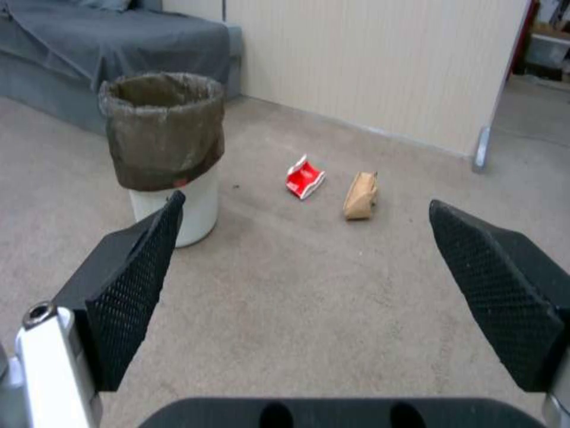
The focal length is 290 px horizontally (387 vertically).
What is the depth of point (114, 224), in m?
0.753
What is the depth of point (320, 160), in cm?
114.3
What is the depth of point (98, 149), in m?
1.058
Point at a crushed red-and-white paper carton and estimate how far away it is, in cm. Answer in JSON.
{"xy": [303, 177], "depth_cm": 96.4}
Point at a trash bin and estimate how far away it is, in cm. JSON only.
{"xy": [165, 116], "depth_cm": 54.5}
